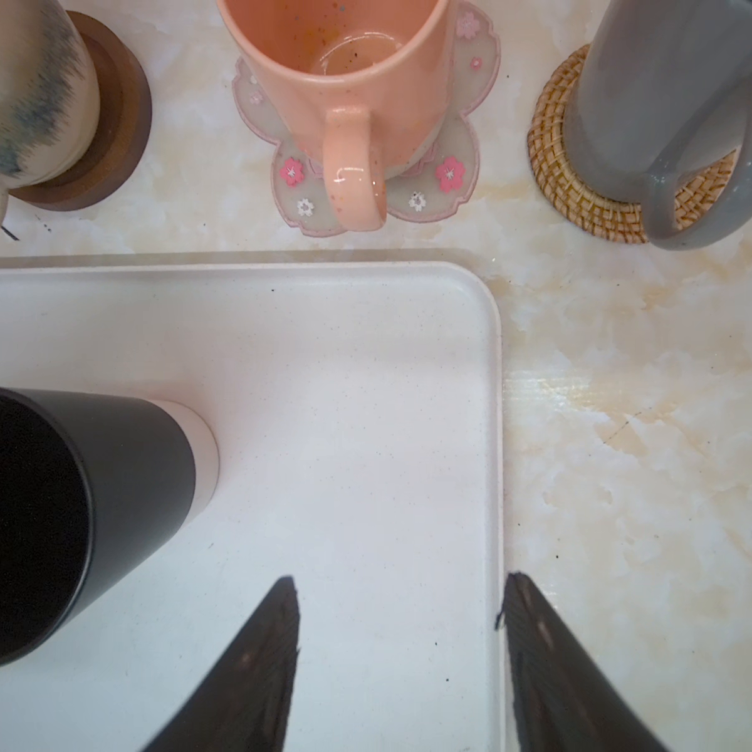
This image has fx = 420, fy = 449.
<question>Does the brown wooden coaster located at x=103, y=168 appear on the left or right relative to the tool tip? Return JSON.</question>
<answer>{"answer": "left"}</answer>
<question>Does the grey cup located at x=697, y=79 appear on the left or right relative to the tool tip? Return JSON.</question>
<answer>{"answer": "right"}</answer>
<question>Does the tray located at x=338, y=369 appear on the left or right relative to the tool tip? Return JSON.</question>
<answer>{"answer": "left"}</answer>
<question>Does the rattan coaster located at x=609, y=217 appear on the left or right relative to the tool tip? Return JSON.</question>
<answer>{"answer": "right"}</answer>
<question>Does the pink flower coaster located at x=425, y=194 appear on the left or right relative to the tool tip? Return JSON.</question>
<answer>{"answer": "right"}</answer>
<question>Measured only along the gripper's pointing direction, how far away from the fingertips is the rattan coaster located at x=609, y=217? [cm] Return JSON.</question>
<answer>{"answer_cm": 17.1}</answer>
